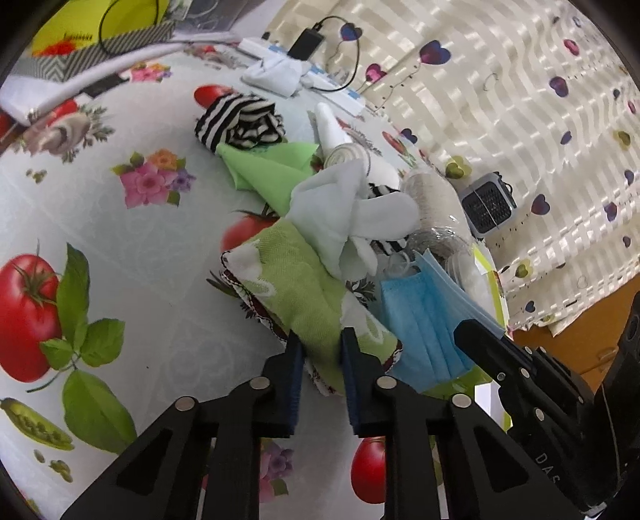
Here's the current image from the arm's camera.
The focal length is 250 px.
depth of the flowered tablecloth near (x=120, y=240)
(in cm) No need to be exact. Return JSON. Answer: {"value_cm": 10}
Compare the depth of point (x=481, y=233) and point (x=445, y=354). Which is farther? Return JSON. Answer: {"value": "point (x=481, y=233)"}
Is point (x=486, y=313) less than 5 centimetres away from where the picture was taken? Return JSON. Answer: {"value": false}
Of point (x=487, y=123) and the soft green towel near (x=296, y=288), which one is farther from the camera? Return JSON. Answer: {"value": "point (x=487, y=123)"}
How far back from the lens is point (x=357, y=145) in cm? No need to be exact. Return JSON. Answer: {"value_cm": 18}
How far off is the soft green towel near (x=296, y=288) from the flowered tablecloth near (x=120, y=240) in cm? No need to be exact. Return JSON. Answer: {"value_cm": 10}
Depth-wise, point (x=194, y=217) or point (x=390, y=388): which comes first? Return JSON. Answer: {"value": "point (x=390, y=388)"}
